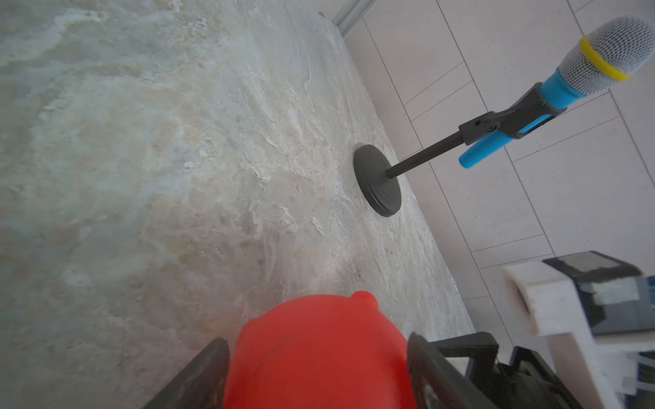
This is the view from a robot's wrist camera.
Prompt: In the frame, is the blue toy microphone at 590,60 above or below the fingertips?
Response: Above.

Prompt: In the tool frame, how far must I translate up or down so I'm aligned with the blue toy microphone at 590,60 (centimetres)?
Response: Up 10.9 centimeters.

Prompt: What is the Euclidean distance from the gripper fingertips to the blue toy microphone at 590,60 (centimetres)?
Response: Around 30.3 centimeters.

